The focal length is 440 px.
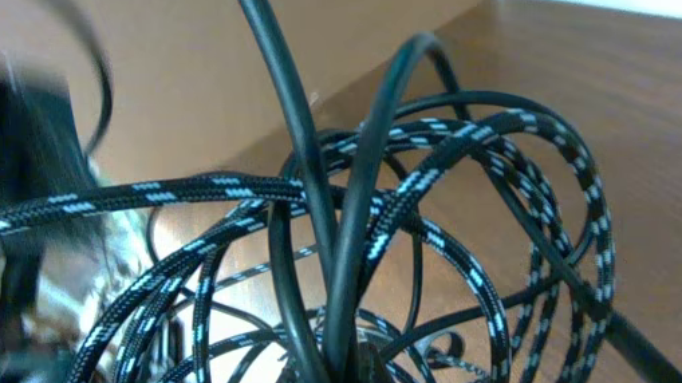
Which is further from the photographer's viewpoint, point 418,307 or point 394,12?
point 394,12

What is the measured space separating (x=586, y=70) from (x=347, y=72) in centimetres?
42.2

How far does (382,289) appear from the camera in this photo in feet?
1.440

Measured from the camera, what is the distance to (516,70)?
24.62 inches

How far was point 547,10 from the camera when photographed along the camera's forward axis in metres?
0.712

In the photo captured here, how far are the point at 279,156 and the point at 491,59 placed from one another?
1.241 feet

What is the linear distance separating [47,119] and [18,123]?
1.2 cm

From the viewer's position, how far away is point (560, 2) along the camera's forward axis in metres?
0.716

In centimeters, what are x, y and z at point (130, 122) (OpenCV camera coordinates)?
(-36.7, -12.0, 76.3)

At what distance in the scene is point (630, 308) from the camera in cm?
31.9

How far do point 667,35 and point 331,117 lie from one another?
49.1 centimetres

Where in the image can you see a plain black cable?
(286,85)

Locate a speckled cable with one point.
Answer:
(523, 121)

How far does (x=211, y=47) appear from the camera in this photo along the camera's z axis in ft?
2.451

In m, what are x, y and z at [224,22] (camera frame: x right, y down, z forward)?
(-0.195, -0.283, 0.736)

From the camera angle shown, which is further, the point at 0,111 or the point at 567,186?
the point at 567,186

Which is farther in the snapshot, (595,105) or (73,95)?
(73,95)

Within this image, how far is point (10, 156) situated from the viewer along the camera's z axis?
170 mm

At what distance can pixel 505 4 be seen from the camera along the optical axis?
2.625 feet
